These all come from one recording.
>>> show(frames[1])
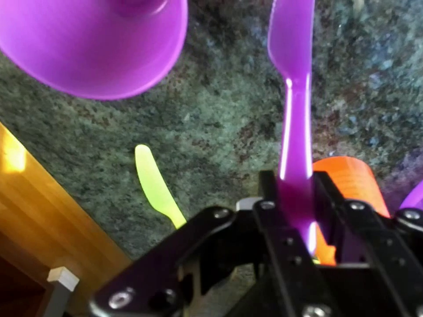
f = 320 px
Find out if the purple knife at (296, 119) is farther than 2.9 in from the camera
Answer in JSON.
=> {"estimate": true}
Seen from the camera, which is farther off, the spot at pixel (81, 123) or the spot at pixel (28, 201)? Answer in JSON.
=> {"estimate": "spot at pixel (28, 201)"}
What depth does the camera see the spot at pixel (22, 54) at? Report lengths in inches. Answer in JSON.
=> {"estimate_in": 5.4}
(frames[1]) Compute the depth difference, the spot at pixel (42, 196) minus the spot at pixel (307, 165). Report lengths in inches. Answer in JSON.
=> {"estimate_in": 57.7}
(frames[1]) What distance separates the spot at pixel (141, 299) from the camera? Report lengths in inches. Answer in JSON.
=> {"estimate_in": 3.3}
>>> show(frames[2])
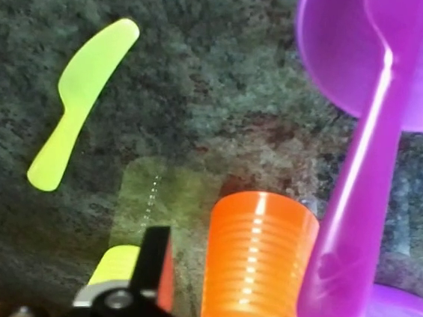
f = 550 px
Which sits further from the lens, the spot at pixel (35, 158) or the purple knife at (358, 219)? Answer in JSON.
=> {"estimate": "spot at pixel (35, 158)"}
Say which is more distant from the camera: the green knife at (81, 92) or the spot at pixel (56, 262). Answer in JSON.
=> {"estimate": "spot at pixel (56, 262)"}
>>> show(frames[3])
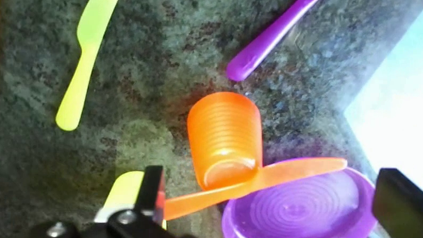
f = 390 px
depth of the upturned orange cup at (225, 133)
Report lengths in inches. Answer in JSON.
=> {"estimate_in": 13.5}
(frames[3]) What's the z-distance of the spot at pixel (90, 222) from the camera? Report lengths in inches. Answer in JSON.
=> {"estimate_in": 19.2}
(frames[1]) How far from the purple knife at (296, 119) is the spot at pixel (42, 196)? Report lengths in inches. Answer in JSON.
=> {"estimate_in": 67.2}
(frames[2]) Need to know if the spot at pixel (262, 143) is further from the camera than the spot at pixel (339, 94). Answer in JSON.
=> {"estimate": true}
